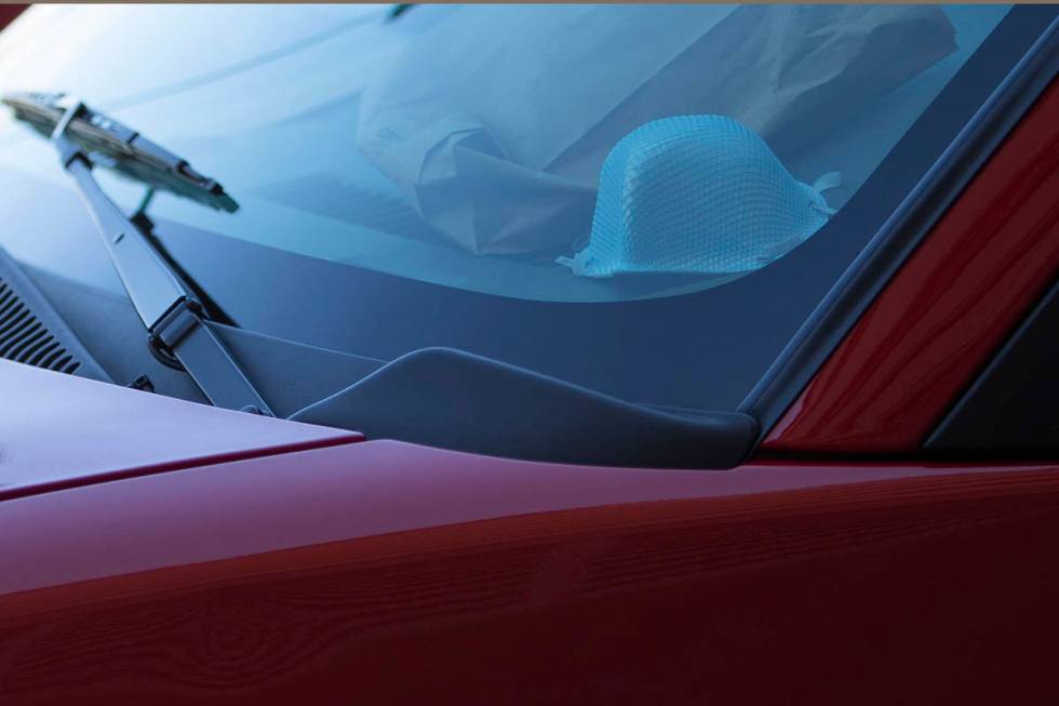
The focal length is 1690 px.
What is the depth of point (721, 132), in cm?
82.2
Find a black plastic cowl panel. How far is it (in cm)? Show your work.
Location: (524, 416)
Opposite edges: (297, 413), (751, 445)
Size in pixels = sqrt((751 - 297)^2 + (445 - 413)^2) = 455 px
Actual size ≈ 19.6 cm
Distance from the camera = focal length * actual size / size in pixels = 1690 * 19.6 / 455 = 72.8 cm
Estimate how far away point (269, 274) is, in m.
0.862
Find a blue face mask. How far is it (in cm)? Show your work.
Location: (696, 202)
Opposite edges: (558, 261), (836, 185)
Size in pixels = sqrt((836 - 558)^2 + (261 - 185)^2) = 288 px
Actual size ≈ 13.8 cm
Distance from the camera = focal length * actual size / size in pixels = 1690 * 13.8 / 288 = 81.0 cm
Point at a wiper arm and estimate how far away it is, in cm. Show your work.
Location: (157, 282)
Opposite edges: (5, 96), (243, 410)
Size in pixels = sqrt((243 - 5)^2 + (410 - 96)^2) = 394 px
Actual size ≈ 19.6 cm
Distance from the camera = focal length * actual size / size in pixels = 1690 * 19.6 / 394 = 84.1 cm
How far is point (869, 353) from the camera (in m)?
0.729
